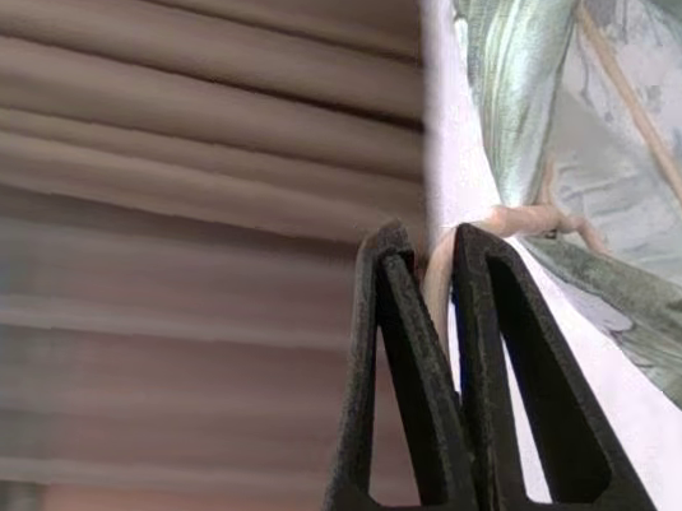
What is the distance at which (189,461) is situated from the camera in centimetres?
151.2

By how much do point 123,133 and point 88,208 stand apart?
0.507 feet

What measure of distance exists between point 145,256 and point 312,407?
17.49 inches

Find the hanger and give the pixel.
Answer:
(511,224)

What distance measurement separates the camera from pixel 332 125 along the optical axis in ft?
5.713

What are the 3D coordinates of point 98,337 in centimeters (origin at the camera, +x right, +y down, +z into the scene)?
(-43.9, 14.9, 150.9)

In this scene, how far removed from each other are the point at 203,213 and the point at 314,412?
0.454 m

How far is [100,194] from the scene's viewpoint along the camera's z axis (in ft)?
5.092

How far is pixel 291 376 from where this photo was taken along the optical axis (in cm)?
166.2

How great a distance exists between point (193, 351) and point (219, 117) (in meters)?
0.458

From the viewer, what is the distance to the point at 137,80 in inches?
61.03

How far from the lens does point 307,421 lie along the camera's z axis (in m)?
1.648

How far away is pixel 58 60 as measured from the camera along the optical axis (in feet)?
4.893

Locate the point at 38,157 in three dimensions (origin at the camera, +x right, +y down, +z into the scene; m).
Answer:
(-0.530, -0.172, 1.476)

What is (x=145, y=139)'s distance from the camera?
1562 mm
